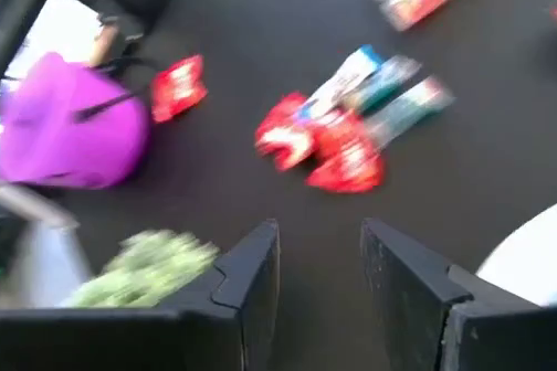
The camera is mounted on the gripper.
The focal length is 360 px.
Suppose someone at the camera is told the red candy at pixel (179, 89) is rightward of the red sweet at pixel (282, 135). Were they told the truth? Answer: no
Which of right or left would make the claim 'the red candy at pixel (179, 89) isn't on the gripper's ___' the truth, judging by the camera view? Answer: right
